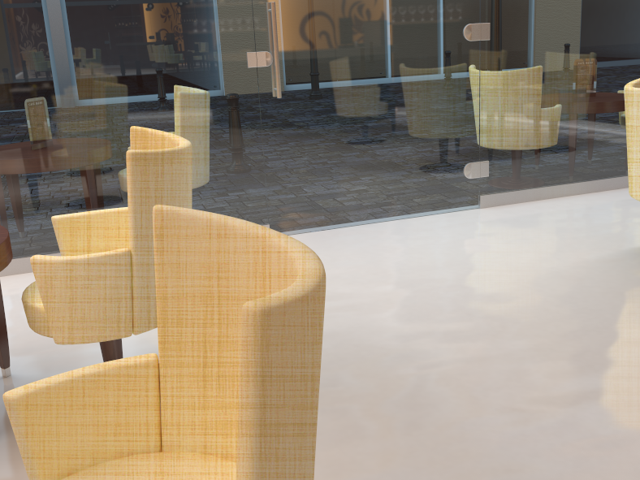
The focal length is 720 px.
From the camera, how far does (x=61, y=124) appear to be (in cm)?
437

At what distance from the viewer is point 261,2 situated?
4.54 meters

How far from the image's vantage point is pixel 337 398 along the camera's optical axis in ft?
9.16

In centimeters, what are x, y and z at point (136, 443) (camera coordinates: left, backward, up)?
(42, -167, -46)

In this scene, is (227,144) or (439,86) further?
(439,86)

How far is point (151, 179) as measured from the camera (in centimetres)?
246

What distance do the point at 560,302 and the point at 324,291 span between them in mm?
2678

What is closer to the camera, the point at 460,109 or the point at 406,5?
the point at 406,5

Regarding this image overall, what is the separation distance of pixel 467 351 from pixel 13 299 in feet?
8.32

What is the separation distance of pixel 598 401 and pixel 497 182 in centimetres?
298

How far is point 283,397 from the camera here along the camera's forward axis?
3.53 ft

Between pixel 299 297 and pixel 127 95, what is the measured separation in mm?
3699

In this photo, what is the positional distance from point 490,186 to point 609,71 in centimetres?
132

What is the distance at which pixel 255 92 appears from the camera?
184 inches

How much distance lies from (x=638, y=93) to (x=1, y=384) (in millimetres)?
3436

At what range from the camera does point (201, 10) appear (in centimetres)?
444

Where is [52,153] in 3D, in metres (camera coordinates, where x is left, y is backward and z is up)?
(1.61, -4.40, 0.52)

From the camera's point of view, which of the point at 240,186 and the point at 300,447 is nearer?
the point at 300,447

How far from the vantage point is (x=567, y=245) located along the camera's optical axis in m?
4.44

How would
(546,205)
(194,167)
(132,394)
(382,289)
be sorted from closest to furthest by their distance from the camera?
(132,394), (382,289), (194,167), (546,205)

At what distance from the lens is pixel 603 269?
13.1ft

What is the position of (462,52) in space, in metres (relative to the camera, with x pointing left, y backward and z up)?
(-1.01, -5.06, 1.33)

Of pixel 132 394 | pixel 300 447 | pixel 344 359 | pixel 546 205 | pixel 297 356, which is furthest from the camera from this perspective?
pixel 546 205
